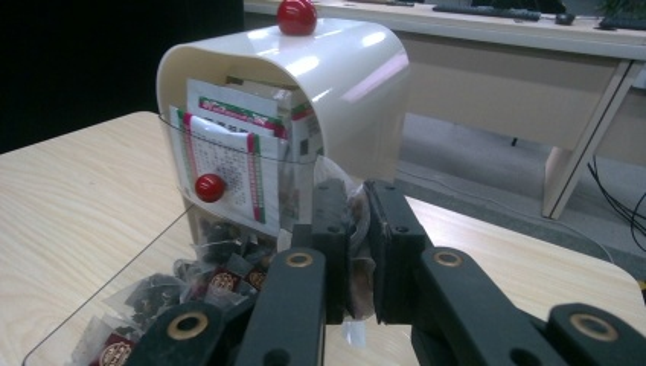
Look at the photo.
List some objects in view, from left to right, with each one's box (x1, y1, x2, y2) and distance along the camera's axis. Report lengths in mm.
1. wooden office desk: [0, 113, 646, 364], 391 mm
2. clear plastic tray: [23, 206, 419, 366], 264 mm
3. white plastic storage box: [157, 18, 408, 236], 198 mm
4. white printed packet: [169, 107, 288, 236], 182 mm
5. wooden office desk: [245, 0, 646, 218], 1296 mm
6. black computer mouse: [555, 12, 576, 26], 1277 mm
7. black computer keyboard: [599, 17, 646, 30], 1254 mm

